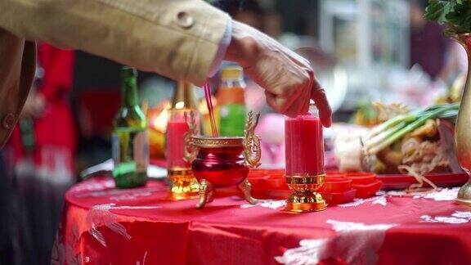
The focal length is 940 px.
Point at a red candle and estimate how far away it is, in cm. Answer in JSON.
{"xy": [304, 145], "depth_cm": 138.0}
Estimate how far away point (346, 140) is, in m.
1.659
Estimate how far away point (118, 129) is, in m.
1.730
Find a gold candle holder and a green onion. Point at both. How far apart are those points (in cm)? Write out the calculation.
Gold candle holder: at (181, 163), depth ≈ 156.3 cm
Green onion: at (405, 126), depth ≈ 159.2 cm
Difference across the image ≈ 38.1 cm
Depth difference = 159.2 - 156.3 = 2.9 cm
Distance = sqrt(difference across the image^2 + depth difference^2) = sqrt(38.1^2 + 2.9^2) = 38.2 cm
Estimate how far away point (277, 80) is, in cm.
125.8
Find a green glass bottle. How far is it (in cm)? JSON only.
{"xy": [130, 136], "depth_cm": 171.9}
